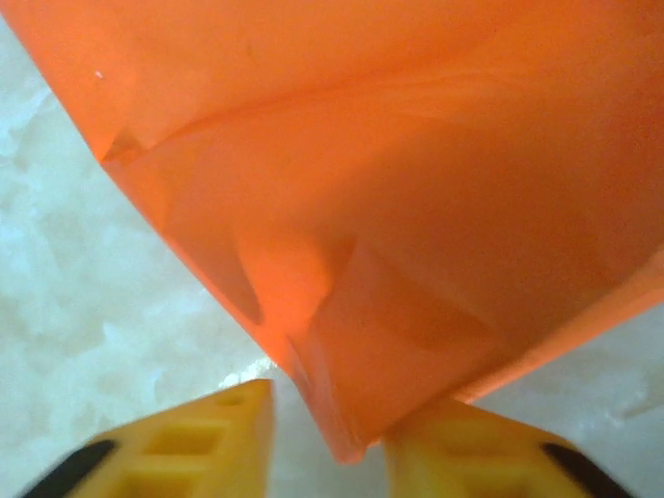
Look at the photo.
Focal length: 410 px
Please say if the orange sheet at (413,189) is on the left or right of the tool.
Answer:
Right.
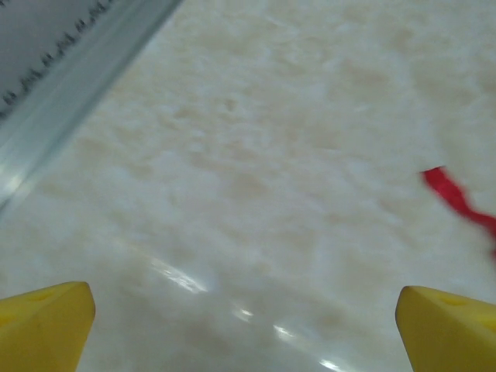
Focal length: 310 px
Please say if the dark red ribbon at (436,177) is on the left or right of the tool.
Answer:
Right.
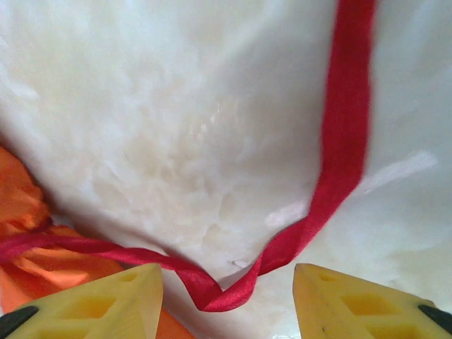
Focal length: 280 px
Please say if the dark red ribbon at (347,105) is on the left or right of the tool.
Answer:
Right.
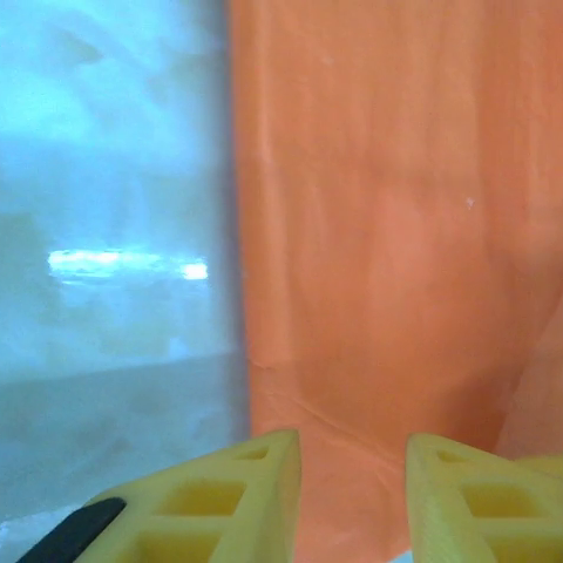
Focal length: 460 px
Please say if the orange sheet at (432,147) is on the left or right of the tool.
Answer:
Right.
